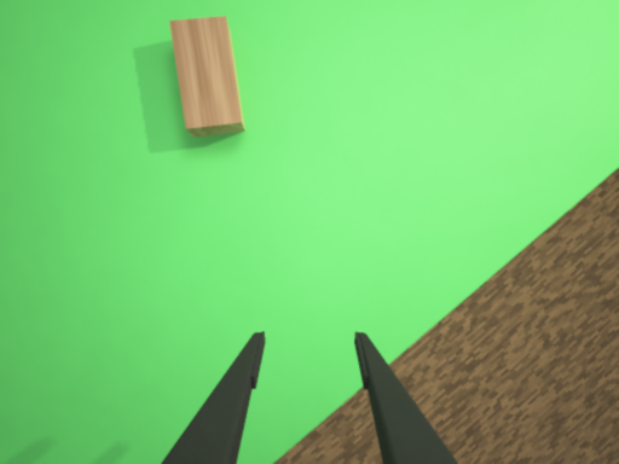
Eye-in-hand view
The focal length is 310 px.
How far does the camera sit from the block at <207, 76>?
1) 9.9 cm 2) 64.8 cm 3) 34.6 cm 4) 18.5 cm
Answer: 4) 18.5 cm
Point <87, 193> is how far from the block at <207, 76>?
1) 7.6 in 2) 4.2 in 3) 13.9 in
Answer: 2) 4.2 in
